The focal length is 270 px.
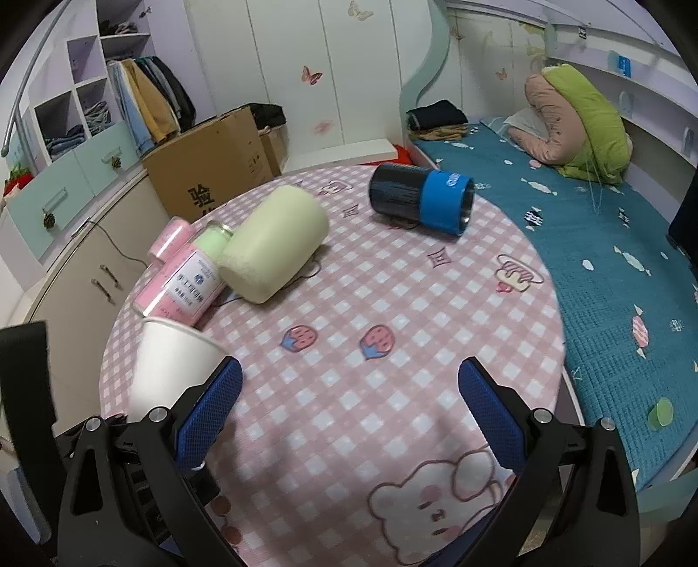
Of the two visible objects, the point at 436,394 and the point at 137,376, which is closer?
the point at 137,376

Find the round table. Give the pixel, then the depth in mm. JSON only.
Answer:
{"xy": [393, 305], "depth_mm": 235}

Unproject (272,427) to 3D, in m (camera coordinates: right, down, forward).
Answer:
(-0.057, 0.107, 0.176)

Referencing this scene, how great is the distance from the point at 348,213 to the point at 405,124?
4.665 feet

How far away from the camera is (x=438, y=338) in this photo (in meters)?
0.204

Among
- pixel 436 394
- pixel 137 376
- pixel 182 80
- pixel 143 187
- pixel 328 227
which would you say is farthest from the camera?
pixel 182 80

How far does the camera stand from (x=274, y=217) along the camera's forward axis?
0.242 meters

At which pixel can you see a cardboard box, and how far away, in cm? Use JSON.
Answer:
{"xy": [210, 170], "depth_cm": 90.9}

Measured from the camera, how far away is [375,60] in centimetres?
117.1

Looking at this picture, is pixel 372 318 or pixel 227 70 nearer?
pixel 372 318

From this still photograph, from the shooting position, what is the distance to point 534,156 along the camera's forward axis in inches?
40.37

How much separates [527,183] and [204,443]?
1217 mm

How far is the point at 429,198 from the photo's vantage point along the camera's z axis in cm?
25.7

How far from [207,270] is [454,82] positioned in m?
1.798

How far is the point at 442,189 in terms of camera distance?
24.8 cm

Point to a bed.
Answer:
(611, 262)

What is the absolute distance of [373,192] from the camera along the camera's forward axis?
29.4cm

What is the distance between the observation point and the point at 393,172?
280mm

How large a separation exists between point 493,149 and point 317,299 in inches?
54.34

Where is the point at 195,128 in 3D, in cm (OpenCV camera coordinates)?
(-67.7, -69.0, 90.4)
